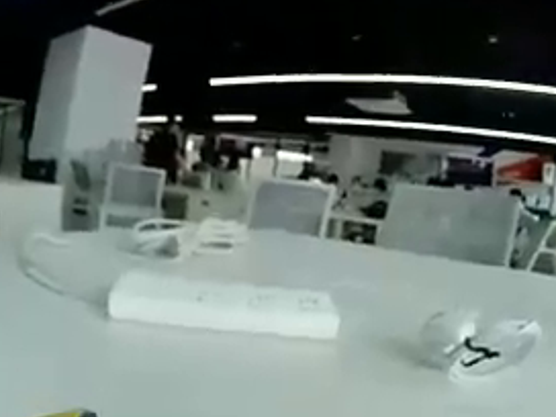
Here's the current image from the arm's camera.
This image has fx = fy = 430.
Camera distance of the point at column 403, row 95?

The depth is 170.3 in.

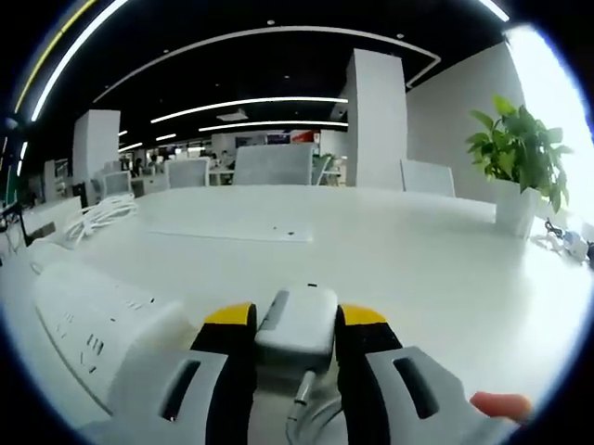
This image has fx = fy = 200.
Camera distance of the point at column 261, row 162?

The depth is 40.6 in.

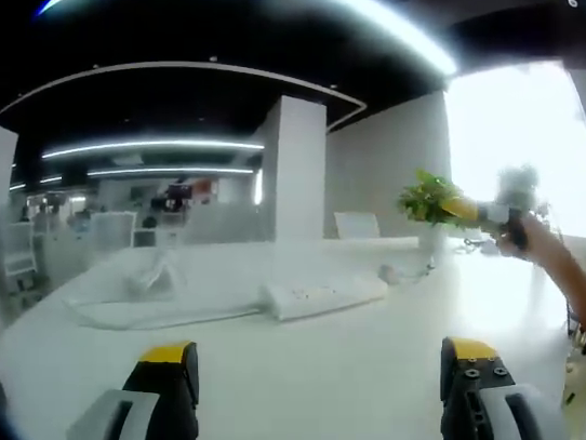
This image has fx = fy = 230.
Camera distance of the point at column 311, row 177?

The depth is 119.7 in.

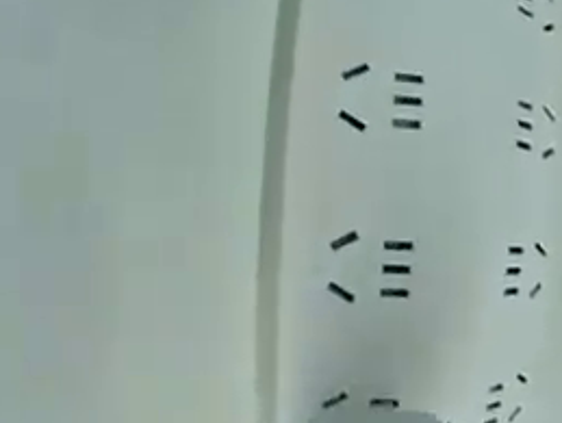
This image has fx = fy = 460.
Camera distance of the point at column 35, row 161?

The depth is 5.1 in.

